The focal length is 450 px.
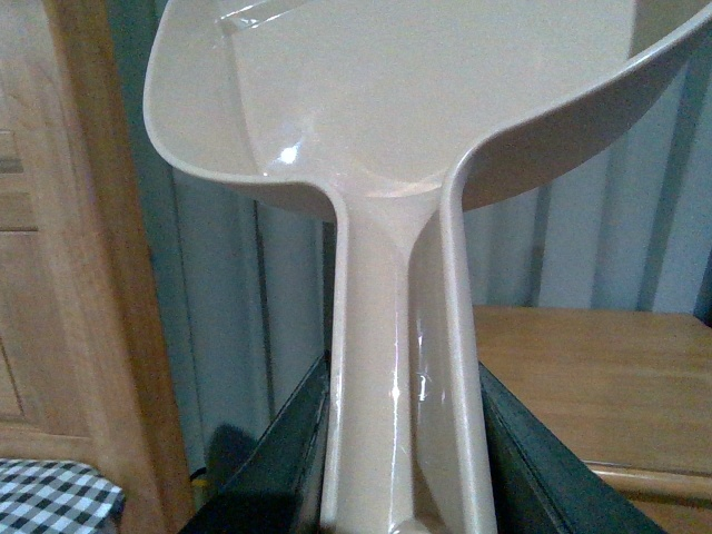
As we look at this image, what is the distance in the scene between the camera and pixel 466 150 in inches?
3.76

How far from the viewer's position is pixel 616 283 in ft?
2.521

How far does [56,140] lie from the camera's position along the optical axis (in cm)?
35.5

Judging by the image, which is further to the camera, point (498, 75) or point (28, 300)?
point (28, 300)

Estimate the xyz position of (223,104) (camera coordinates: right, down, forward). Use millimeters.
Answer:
(-63, -81, 211)

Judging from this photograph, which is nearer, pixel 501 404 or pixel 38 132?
pixel 501 404

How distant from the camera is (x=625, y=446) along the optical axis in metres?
0.468

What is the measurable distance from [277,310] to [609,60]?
28.68 inches

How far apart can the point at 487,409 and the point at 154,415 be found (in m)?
0.456

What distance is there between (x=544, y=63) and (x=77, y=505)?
20.08 inches

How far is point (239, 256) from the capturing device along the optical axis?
2.721 ft

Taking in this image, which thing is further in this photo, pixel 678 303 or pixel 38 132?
pixel 678 303

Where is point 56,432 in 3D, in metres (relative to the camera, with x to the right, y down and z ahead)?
(-0.316, 0.168, 0.464)

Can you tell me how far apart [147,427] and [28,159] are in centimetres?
26.8

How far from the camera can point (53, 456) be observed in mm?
475

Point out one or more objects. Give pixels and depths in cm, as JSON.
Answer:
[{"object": "beige dustpan", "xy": [401, 101], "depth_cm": 18.9}, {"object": "checked black-and-white pillow", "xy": [51, 496], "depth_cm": 42.1}]

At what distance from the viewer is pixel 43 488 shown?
1.410ft

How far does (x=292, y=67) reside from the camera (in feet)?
0.710
